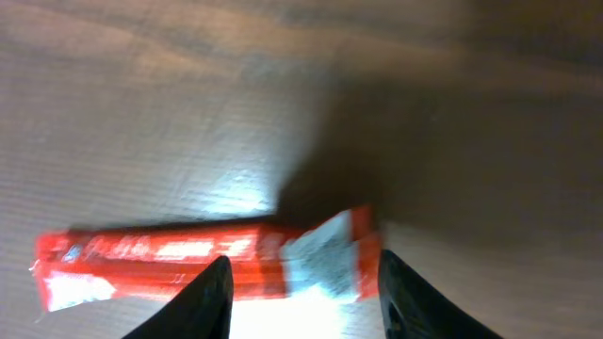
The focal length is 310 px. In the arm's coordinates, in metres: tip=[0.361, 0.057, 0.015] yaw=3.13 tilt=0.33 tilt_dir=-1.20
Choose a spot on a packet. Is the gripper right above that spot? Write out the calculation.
Packet: at (170, 264)
Spot straight below the gripper: (304, 257)
Error right in the image: about -0.057 m
Error up in the image: about -0.009 m
Image right, in the arm's axes = (cos(yaw), sin(yaw)) = (cos(3.13), sin(3.13)) = (-1.000, 0.012)
Image up, in the arm's axes = (-sin(yaw), cos(yaw)) = (-0.012, -1.000)
Move = error right * image right + error up * image up = -0.057 * (-1.000, 0.012) + (-0.009) * (-0.012, -1.000) = (0.057, 0.008) m
Target = tip + move = (0.361, 0.057) + (0.057, 0.008) = (0.418, 0.065) m
Distance to move = sqrt(0.057^2 + 0.008^2) = 0.058 m
Lined up (within 0.02 m)? 0.058 >= 0.02, so no
